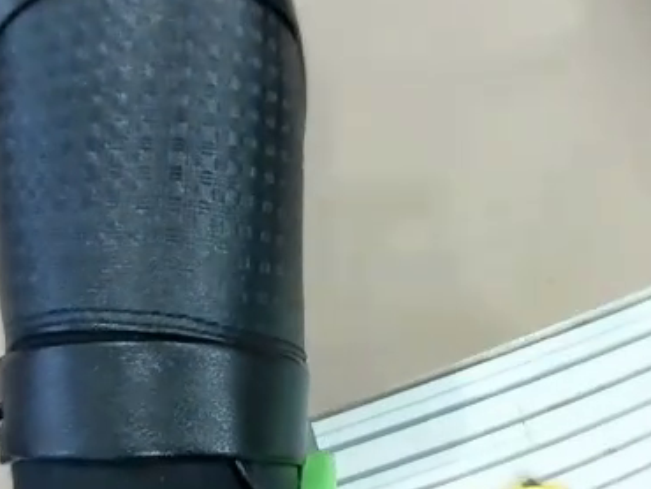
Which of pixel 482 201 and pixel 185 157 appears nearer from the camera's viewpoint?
pixel 185 157

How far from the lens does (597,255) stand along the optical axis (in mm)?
372

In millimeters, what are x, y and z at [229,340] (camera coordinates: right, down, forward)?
(-17, 17, 112)

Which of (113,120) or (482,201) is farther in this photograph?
(482,201)

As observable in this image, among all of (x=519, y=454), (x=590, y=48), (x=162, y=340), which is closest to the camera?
(x=162, y=340)

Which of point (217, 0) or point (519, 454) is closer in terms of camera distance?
point (217, 0)

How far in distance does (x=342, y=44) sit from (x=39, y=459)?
1.023 feet

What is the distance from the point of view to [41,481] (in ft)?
0.34

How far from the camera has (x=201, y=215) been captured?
0.11 m

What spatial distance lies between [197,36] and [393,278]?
0.27 m

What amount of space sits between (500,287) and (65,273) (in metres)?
0.30

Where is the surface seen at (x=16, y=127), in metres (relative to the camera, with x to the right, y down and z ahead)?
(-0.060, -0.024, 0.114)

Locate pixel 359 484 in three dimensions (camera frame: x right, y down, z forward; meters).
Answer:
(0.031, 0.203, 0.516)

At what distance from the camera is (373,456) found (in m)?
0.52

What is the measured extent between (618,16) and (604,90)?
0.173ft

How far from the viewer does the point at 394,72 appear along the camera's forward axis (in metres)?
0.37

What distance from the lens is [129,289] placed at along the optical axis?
10.7cm

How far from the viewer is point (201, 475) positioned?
10.5 cm

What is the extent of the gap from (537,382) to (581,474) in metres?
0.10

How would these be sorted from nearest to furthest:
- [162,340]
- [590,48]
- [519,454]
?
[162,340], [590,48], [519,454]

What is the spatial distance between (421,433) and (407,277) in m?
0.20

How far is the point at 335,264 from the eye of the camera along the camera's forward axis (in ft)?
1.22

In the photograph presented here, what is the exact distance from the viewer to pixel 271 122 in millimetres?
124
